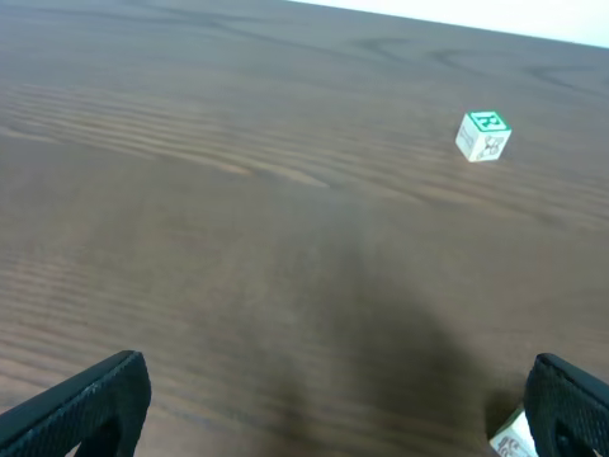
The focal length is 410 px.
Tell which is farther away: the spot at pixel 571,310 or the spot at pixel 100,142. Return JSON. -> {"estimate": "spot at pixel 100,142"}
Tell which is farther away: the spot at pixel 93,238 or the spot at pixel 83,88. Return JSON. -> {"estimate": "spot at pixel 83,88"}
Is the spot at pixel 364,221 less than 18 cm out from the lens? Return JSON. -> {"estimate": false}
What's the distance from my viewpoint to the spot at pixel 61,212? I need it in centimeters. Return JSON. -> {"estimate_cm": 29}
how far is it the spot at pixel 93,238 to the spot at pixel 100,142
I need it in centimeters. Return JSON. -> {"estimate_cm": 10}
need distance the spot at pixel 571,310 to the spot at pixel 61,212
I need it in centimeters. Return JSON. -> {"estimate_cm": 35}
what depth is the spot at pixel 144,267 at
I need it in centimeters. Return JSON. -> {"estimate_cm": 27}
